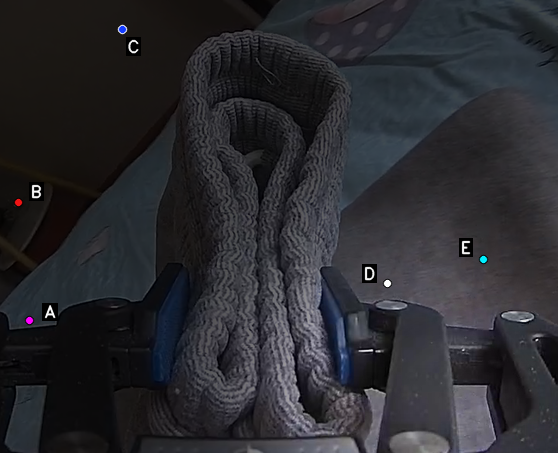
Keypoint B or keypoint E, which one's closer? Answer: keypoint E
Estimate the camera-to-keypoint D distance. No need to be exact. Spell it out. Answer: twenty-nine centimetres
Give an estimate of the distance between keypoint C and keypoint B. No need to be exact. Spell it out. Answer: eighty-three centimetres
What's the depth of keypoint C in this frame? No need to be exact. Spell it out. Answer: one hundred eighty-five centimetres
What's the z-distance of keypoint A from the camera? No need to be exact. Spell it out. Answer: seventy-six centimetres
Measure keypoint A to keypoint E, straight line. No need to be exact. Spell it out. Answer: sixty-eight centimetres
